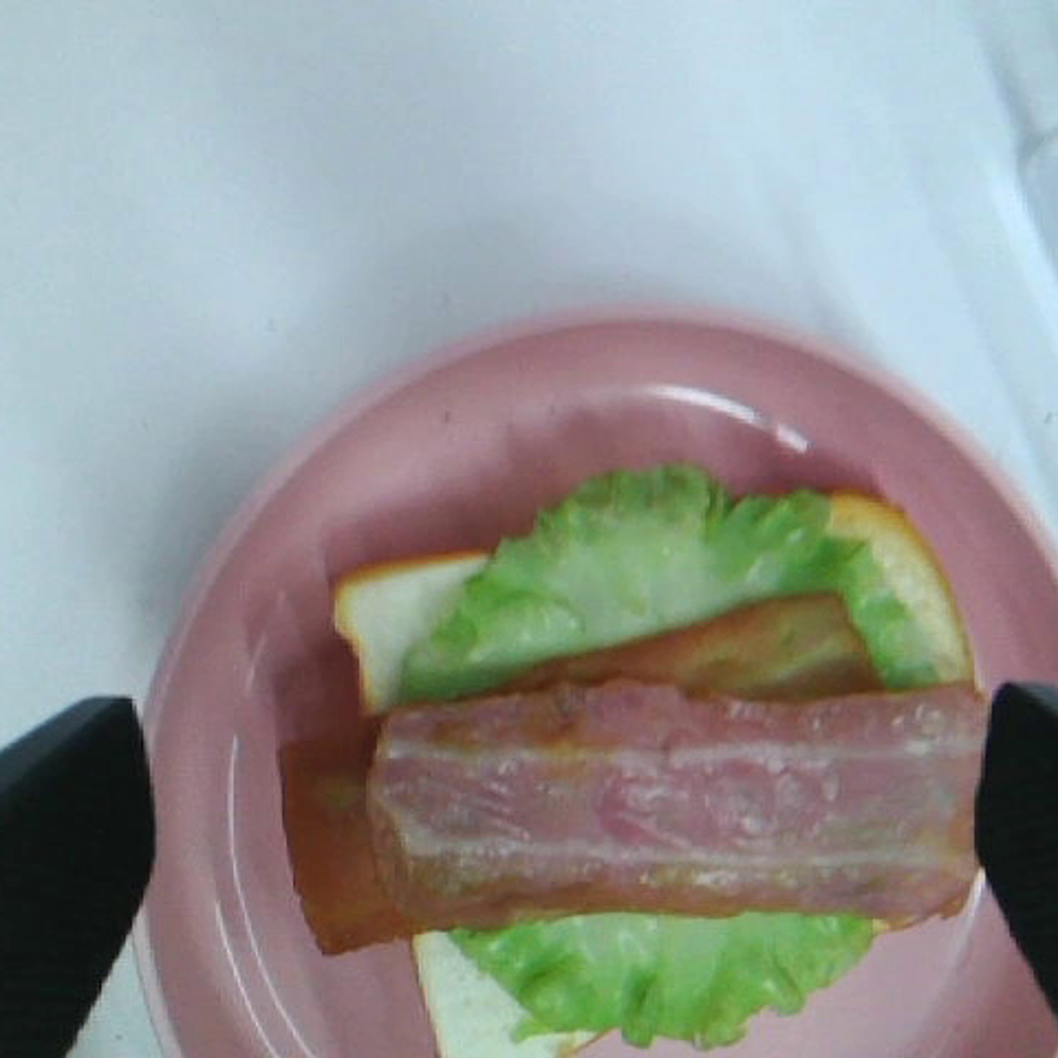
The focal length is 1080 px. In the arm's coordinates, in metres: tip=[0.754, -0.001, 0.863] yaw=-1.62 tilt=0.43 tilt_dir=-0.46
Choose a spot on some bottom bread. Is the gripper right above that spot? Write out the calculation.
Bottom bread: at (384, 618)
Going straight down, the gripper lands at: (463, 649)
Gap right in the picture: about -0.015 m
Gap up in the picture: about 0.006 m
Picture right, in the arm's axes = (cos(yaw), sin(yaw)) = (cos(-1.62), sin(-1.62)) = (-0.049, -0.999)
Picture up, in the arm's axes = (-sin(yaw), cos(yaw)) = (0.999, -0.049)
Move = gap right * picture right + gap up * picture up = -0.015 * (-0.049, -0.999) + 0.006 * (0.999, -0.049) = (0.007, 0.015) m
New position = tip + move = (0.754, -0.001) + (0.007, 0.015) = (0.761, 0.014) m
Distance to move = sqrt(0.007^2 + 0.015^2) = 0.017 m
Lined up (within 0.02 m)? 0.017 < 0.02, so yes
